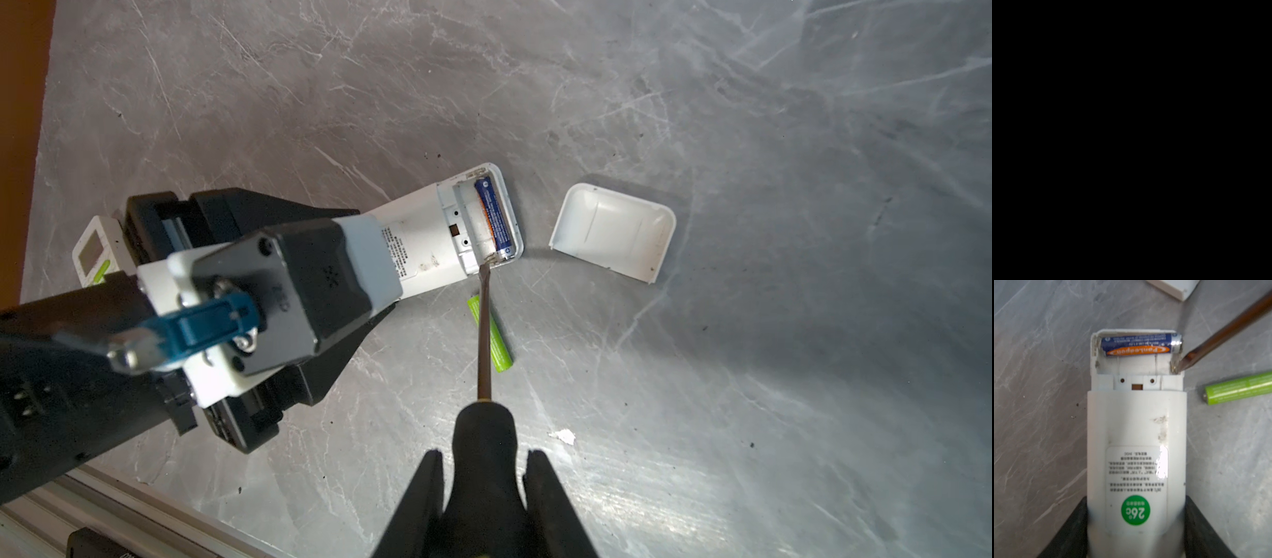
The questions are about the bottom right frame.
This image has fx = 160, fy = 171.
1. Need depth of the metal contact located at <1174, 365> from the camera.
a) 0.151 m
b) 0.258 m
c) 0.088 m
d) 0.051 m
c
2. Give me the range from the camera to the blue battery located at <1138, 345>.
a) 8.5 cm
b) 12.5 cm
a
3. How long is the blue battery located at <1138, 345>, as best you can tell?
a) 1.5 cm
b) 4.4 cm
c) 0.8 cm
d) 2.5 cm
b
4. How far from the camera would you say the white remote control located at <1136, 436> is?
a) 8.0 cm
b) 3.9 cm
a
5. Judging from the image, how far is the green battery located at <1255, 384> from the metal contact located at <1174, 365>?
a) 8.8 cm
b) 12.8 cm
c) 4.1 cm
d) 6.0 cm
c
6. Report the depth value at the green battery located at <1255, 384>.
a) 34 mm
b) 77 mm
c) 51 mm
b
